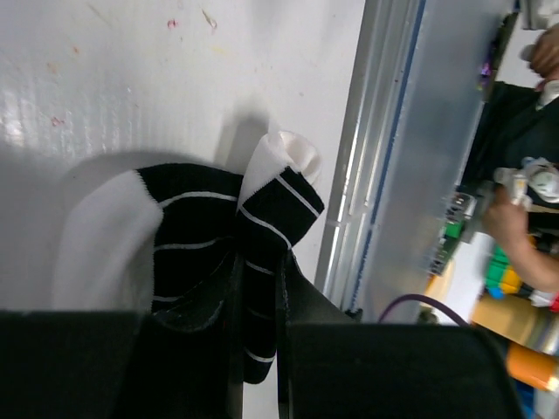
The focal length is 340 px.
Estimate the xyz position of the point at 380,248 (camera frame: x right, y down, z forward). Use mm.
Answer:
(102, 37, 341)

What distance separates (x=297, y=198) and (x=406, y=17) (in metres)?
0.177

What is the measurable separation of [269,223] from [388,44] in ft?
0.527

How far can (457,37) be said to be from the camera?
33.4 centimetres

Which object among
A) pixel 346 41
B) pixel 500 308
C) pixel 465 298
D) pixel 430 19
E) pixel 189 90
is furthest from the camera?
pixel 500 308

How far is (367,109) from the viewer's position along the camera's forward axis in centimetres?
22.1

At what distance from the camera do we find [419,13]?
0.777 ft

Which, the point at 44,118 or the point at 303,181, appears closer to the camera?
the point at 44,118

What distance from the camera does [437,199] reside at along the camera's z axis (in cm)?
52.5

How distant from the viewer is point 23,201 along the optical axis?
3.18 inches

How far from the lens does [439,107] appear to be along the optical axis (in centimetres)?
36.2

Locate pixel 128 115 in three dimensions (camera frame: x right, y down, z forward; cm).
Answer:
(-4.2, -2.7, 9.6)

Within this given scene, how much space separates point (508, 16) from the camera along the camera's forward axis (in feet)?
1.604

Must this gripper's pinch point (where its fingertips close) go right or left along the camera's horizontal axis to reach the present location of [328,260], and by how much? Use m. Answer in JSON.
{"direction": "right", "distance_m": 0.043}

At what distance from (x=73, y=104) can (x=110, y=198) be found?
25 mm

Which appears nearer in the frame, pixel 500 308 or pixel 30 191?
pixel 30 191

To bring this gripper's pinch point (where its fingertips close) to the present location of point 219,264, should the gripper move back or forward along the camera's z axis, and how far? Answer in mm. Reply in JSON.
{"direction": "back", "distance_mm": 25}

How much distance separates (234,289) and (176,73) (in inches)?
2.63

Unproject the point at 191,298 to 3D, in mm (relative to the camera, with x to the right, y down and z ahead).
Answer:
(-22, 22, 88)

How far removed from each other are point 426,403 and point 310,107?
0.157 metres

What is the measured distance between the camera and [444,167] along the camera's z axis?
1.601 feet

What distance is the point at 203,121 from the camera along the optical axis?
118 mm

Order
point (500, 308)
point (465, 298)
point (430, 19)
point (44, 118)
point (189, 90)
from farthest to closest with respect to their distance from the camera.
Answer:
point (500, 308) → point (465, 298) → point (430, 19) → point (189, 90) → point (44, 118)

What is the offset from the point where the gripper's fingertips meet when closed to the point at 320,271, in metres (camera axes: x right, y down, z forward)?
(0.037, 0.026, 0.099)

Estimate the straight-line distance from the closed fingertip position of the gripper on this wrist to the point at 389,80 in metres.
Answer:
0.160

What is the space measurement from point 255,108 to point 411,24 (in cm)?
16.5

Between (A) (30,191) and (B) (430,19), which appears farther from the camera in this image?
(B) (430,19)
